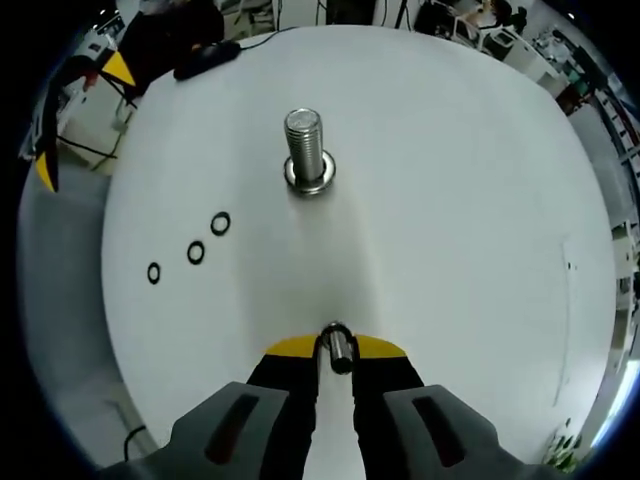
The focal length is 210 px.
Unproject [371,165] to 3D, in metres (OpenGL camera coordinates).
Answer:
(0.034, 0.062, -0.156)

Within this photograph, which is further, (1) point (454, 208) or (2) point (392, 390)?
(1) point (454, 208)

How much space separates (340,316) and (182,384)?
0.151 m

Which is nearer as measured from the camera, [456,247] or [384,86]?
[456,247]

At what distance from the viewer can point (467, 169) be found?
0.523 feet

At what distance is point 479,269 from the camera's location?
14.1cm

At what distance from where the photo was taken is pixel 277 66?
18.4 centimetres

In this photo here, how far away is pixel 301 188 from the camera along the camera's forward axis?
13.7 cm

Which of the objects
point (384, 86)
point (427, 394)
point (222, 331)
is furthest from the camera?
point (384, 86)

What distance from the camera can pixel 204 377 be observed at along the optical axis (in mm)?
122

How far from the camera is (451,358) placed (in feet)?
0.418

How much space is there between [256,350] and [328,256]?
8.4 centimetres

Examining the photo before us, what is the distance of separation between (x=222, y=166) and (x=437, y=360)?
232 millimetres

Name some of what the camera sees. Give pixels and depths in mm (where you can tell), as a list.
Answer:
- small bolt [337, 346]
- large bolt [305, 151]: 102 mm

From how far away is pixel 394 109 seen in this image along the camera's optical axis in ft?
0.559

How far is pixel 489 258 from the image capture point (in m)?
0.143

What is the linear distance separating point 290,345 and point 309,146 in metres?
0.097

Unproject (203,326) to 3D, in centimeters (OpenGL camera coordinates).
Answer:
(-9.3, -6.1, -13.0)
